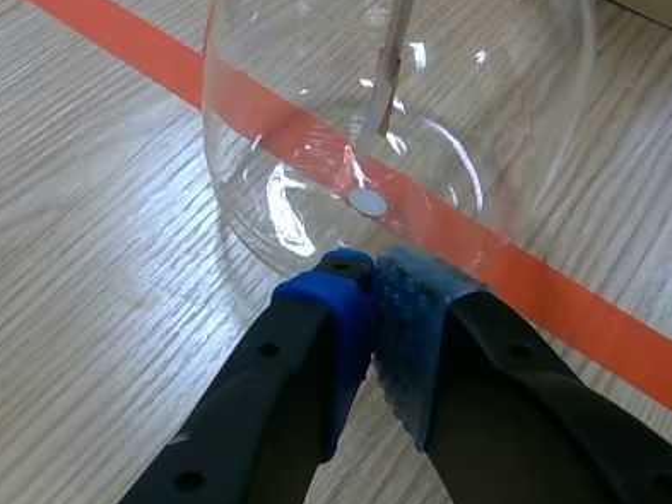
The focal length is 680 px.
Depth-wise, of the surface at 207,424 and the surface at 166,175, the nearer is the surface at 207,424.
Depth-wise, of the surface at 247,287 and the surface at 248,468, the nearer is the surface at 248,468.
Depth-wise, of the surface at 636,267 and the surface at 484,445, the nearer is the surface at 484,445.
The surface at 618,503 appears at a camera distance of 6.6 centimetres.
